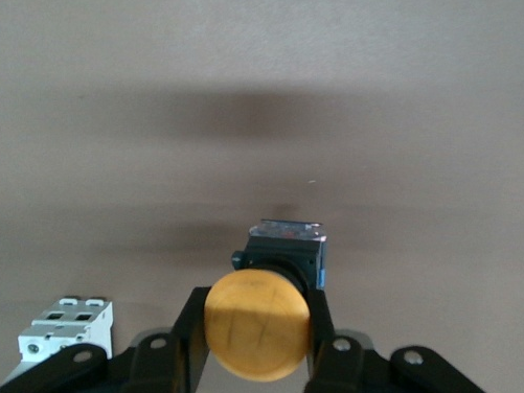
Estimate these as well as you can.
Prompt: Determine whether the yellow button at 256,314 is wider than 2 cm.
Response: yes

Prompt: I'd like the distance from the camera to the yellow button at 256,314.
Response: 13 cm

